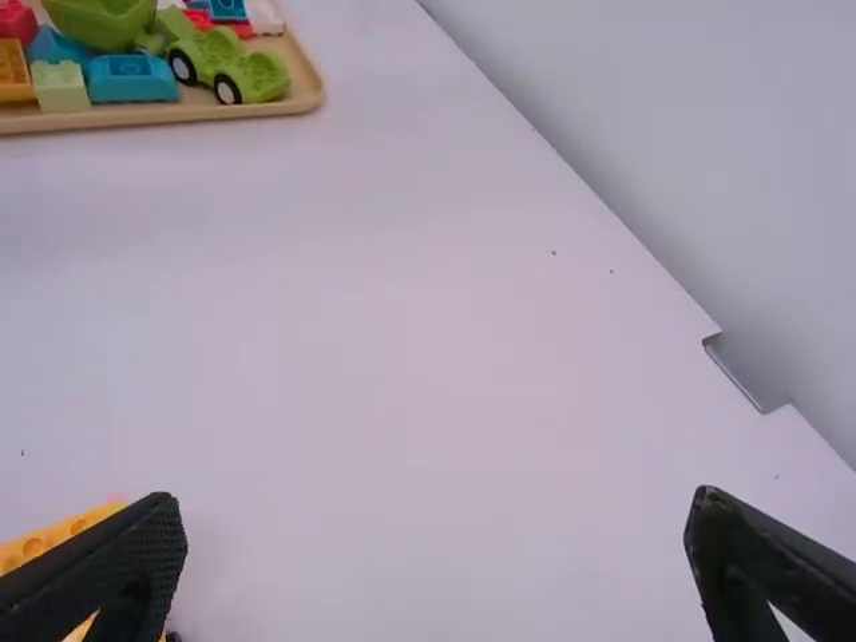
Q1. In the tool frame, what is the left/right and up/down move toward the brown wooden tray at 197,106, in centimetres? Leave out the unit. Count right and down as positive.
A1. [-18.7, -5.0]

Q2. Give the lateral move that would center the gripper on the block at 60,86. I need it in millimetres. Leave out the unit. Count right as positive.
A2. -266

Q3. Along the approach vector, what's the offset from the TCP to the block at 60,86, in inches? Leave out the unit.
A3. 13.3

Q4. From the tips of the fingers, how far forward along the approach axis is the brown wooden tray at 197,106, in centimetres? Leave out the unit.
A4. 37.7

